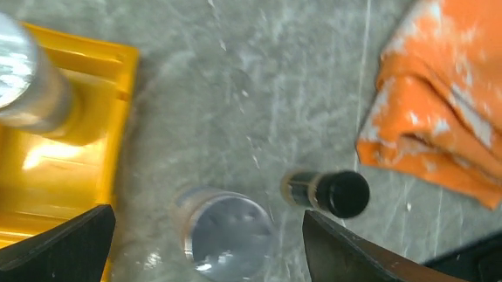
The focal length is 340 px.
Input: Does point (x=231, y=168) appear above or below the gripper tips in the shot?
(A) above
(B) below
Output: A
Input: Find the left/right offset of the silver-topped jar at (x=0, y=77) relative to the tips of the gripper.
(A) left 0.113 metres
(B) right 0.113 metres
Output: A
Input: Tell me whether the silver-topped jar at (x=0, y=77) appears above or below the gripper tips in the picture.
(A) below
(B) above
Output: B
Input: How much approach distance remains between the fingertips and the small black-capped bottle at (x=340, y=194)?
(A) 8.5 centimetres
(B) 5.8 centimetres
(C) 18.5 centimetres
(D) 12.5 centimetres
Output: A
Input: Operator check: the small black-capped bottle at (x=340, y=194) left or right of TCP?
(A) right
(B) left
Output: A
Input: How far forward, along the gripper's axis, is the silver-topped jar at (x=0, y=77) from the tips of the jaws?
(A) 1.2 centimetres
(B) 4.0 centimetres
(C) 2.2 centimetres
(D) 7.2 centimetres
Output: D
